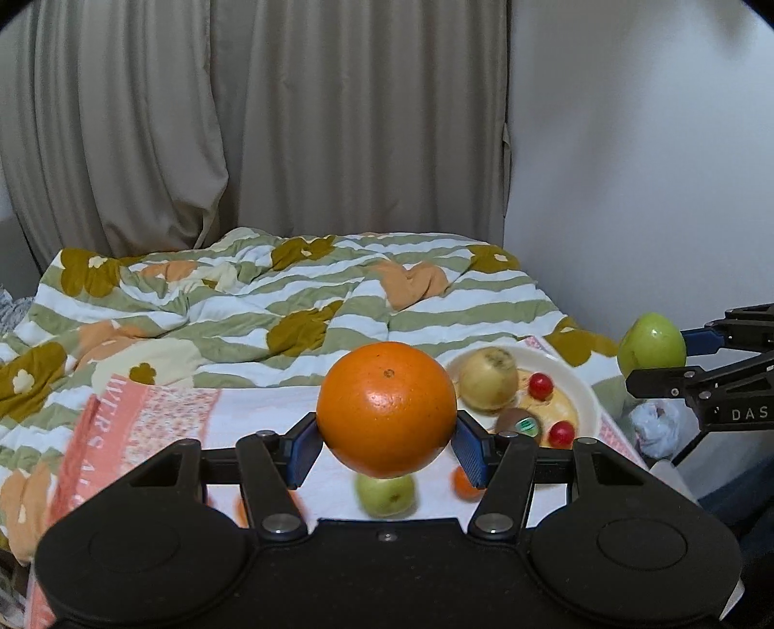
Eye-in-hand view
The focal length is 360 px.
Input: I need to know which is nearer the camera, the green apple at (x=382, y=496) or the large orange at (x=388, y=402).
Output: The large orange
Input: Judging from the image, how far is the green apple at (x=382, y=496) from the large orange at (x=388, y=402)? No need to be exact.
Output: 19 centimetres
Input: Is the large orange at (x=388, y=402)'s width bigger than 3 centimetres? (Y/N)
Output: Y
